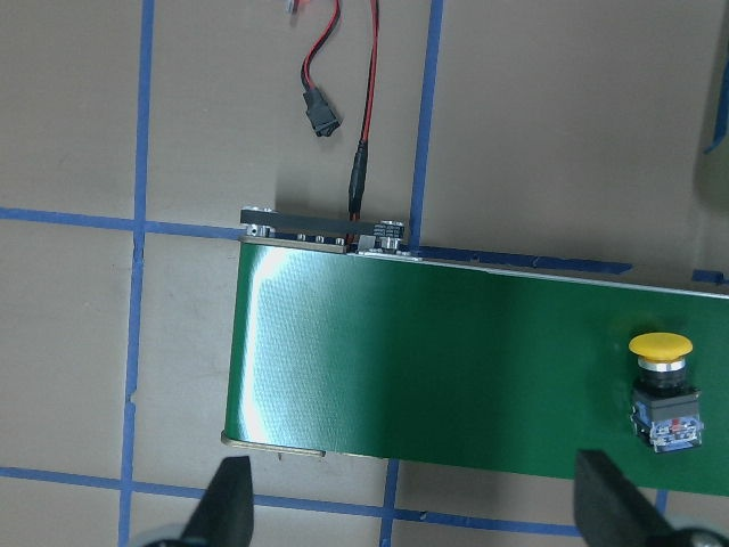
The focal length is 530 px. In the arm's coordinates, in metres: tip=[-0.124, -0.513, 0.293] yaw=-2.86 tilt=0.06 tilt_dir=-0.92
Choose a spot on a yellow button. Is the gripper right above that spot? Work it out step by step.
Yellow button: pixel (654, 347)
Where the gripper would land: (394, 336)
Gap right in the image ~ 0.182 m
Gap up in the image ~ -0.009 m
Image right, in the arm's axes = (cos(yaw), sin(yaw)) = (cos(-2.86), sin(-2.86)) = (-0.961, -0.278)
Image up, in the arm's axes = (-sin(yaw), cos(yaw)) = (0.278, -0.961)
Move = gap right * image right + gap up * image up = 0.182 * (-0.961, -0.278) + (-0.009) * (0.278, -0.961) = (-0.177, -0.042) m
Target = tip + move = (-0.124, -0.513) + (-0.177, -0.042) = (-0.301, -0.555) m
Length of the move = sqrt((-0.177)**2 + (-0.042)**2) = 0.182 m
Lined up (within 0.02 m)? 0.182 >= 0.02, so no
